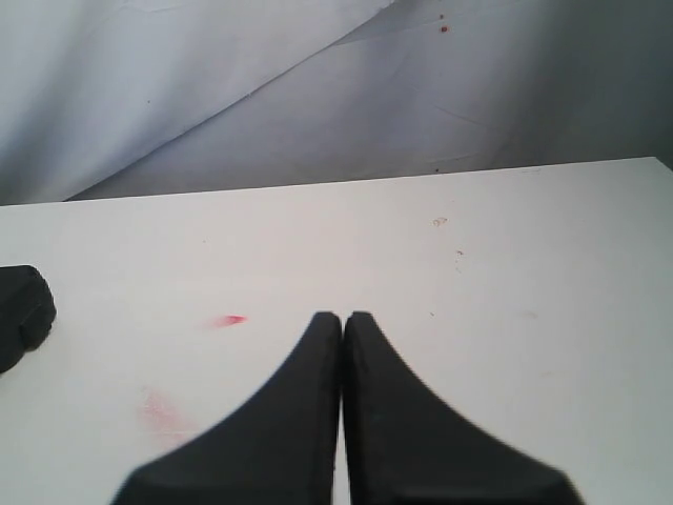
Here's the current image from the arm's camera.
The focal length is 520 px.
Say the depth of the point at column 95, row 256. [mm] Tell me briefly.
Somewhere near 594 millimetres.
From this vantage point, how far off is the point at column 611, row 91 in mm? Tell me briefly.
It's about 887 millimetres away.
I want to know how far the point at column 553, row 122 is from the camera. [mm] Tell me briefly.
Somewhere near 922 millimetres.
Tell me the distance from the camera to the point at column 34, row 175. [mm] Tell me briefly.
1022 millimetres from the camera.
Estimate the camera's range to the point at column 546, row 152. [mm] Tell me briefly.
Estimated at 952 millimetres.
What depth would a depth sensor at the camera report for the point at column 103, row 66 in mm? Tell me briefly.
Somewhere near 911 millimetres.
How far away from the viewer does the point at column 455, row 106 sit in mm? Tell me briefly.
915 millimetres from the camera.
